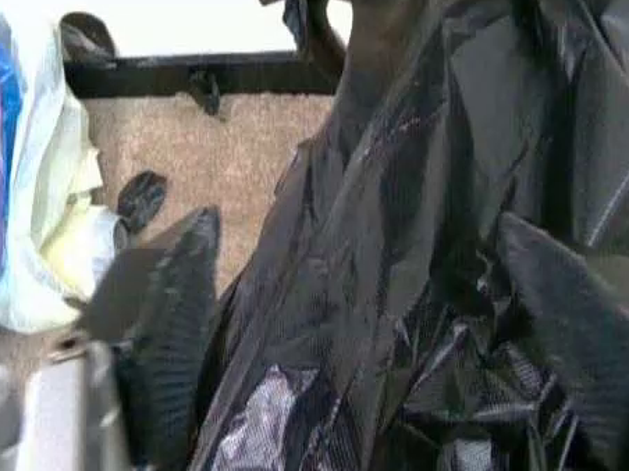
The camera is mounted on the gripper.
what is distance between the surface at 152,81 and the surface at 130,117
Answer in centimetres. Use a full sentence.

The vector from the surface at 152,81 to the surface at 130,117 has a length of 4.5 cm.

What's the camera's distance to the surface at 17,359 in centimetres? Tell me briefly.

The surface at 17,359 sits 48.8 cm from the camera.

Depth estimate for the surface at 173,52, please. Answer in centimetres. Use a full sentence.

Measured from the camera, the surface at 173,52 is 53.9 cm away.

does the surface at 152,81 sit further than 100 cm away from the lens
Answer yes or no.

no

How far is the surface at 57,181 from me, looking through this camera in centimetres? Use a full sentence.

Relative to the camera, the surface at 57,181 sits at a depth of 47.5 cm.

which one closer to camera, the surface at 130,117 or the surface at 74,227? Use a full sentence.

Weighing the surface at 130,117 against the surface at 74,227 for camera distance, the nearer is the surface at 74,227.

Give me the range from the camera to the surface at 93,210. Answer in centimetres. Use a full sentence.

From the look of it, the surface at 93,210 is 48.6 cm from the camera.

